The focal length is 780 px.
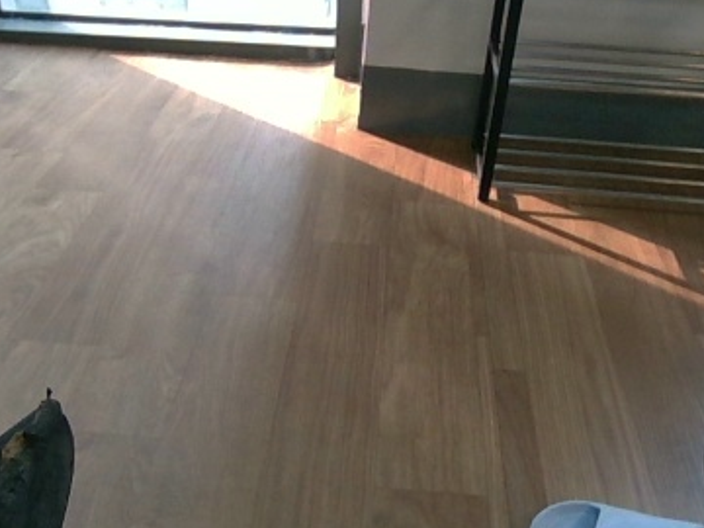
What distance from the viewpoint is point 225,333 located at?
896mm

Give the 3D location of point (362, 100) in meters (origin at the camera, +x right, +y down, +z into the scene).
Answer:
(0.017, -0.271, 1.302)

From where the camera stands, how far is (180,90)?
1.491m

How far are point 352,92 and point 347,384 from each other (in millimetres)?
796

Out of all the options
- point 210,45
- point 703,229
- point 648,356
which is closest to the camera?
point 648,356

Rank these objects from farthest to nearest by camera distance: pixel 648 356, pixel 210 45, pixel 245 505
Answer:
pixel 210 45, pixel 648 356, pixel 245 505

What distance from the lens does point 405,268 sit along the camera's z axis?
39.97 inches

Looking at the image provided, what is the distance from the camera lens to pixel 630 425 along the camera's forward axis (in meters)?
0.797

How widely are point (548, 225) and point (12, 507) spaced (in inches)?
42.58

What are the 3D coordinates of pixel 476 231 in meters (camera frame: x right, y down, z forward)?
(0.172, -0.045, 1.097)

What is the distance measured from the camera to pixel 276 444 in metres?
0.759

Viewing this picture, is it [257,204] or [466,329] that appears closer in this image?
[466,329]

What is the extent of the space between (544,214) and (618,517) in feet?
1.913

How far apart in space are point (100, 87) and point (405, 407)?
101.6cm

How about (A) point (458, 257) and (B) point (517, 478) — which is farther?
(A) point (458, 257)

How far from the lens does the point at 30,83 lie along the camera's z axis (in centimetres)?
152.0

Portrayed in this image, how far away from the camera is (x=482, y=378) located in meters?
0.850

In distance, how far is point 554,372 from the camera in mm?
859

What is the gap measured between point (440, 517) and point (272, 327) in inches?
12.13

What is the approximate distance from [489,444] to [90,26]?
1375mm

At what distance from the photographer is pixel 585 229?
1.106 m

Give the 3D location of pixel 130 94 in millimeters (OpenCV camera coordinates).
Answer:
(-424, -323, 1471)

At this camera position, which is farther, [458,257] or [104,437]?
[458,257]
